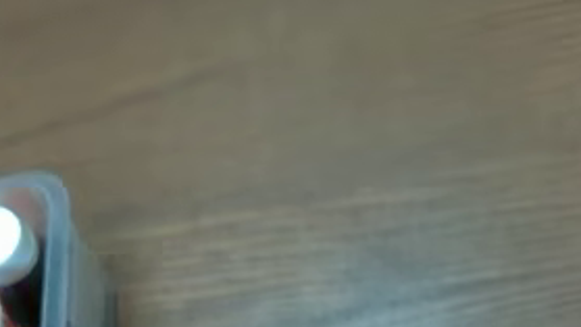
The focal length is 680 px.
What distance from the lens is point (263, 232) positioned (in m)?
0.411

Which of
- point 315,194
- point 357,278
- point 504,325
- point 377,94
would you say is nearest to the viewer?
point 504,325

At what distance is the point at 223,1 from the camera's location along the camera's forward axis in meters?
0.519

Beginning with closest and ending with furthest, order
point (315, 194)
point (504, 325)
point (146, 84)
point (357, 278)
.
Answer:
point (504, 325) < point (357, 278) < point (315, 194) < point (146, 84)

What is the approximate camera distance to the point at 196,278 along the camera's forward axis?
0.401 m

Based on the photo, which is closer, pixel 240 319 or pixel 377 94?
pixel 240 319

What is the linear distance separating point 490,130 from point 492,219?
0.207 feet

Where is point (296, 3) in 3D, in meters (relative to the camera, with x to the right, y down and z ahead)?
(0.005, -0.120, 0.507)

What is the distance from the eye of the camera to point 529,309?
1.194ft

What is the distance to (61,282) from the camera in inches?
11.86

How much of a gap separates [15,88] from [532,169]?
1.207 feet

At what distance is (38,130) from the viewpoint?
0.478m

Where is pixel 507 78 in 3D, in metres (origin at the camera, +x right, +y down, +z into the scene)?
(0.143, -0.056, 0.444)

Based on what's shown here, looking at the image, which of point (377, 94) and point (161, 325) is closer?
point (161, 325)

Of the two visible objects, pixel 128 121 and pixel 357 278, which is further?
pixel 128 121

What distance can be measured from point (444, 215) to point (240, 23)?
21.4cm

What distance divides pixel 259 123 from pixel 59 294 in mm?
194

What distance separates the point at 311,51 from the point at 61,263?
24.5 cm

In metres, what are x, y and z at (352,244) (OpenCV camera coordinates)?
(0.037, 0.048, 0.397)

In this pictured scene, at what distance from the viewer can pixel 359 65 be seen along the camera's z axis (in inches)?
18.38

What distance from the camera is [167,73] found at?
0.488 metres

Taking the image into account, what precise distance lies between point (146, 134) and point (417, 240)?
196 millimetres

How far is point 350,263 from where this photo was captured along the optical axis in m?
0.392
